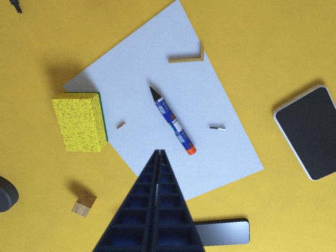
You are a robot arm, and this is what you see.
In camera coordinates, the marker at column 172, row 122 has a depth of 0.276 m.
The distance from the camera to the sponge at column 81, row 121 is 0.262 m.
In camera coordinates, the bolt at column 218, row 128 has a depth of 0.287 m.
The point at column 106, row 16 and the phone at column 311, row 130 sit about 0.341 m from each other.
The range offset of the point at column 224, row 236 beyond the phone at column 311, row 130 is 0.109 m.
